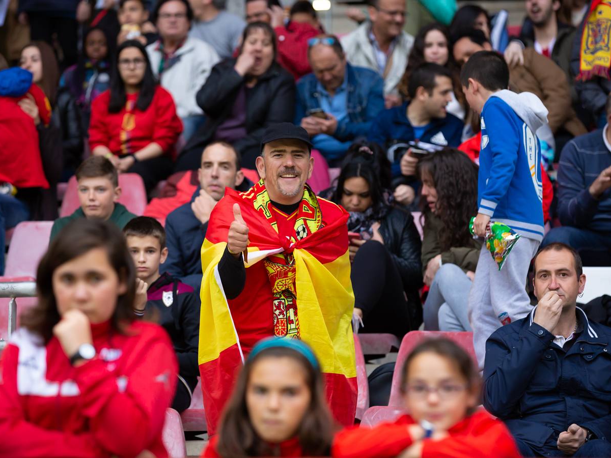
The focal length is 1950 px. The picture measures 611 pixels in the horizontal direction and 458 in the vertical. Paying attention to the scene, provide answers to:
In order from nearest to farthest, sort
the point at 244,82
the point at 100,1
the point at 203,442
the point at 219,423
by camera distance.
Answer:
the point at 219,423, the point at 203,442, the point at 244,82, the point at 100,1

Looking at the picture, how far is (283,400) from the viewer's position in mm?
5511

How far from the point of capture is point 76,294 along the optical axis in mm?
5445

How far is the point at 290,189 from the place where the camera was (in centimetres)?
844

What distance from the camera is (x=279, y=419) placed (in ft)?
17.9

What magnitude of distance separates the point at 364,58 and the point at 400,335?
591 centimetres

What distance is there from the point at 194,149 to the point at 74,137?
1233 millimetres

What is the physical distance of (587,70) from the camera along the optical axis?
1441 cm

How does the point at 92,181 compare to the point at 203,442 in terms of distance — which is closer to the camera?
the point at 203,442

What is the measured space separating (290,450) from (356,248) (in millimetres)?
6101

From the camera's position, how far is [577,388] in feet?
27.1

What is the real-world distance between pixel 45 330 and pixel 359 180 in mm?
6422

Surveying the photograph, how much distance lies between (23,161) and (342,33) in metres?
8.29

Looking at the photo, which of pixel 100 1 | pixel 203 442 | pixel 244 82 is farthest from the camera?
pixel 100 1

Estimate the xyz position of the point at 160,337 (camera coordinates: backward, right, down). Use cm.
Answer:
(-578, -43, 32)

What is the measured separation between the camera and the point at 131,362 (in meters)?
5.57

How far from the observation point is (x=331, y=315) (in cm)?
848

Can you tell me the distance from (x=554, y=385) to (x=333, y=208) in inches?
52.7

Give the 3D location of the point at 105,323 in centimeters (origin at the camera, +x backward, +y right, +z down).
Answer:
(-558, -57, 27)

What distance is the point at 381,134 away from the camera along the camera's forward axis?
14.2m

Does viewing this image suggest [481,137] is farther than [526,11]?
No

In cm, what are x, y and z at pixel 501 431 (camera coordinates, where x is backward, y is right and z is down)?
(-550, 55, 57)

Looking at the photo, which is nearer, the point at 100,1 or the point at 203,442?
the point at 203,442
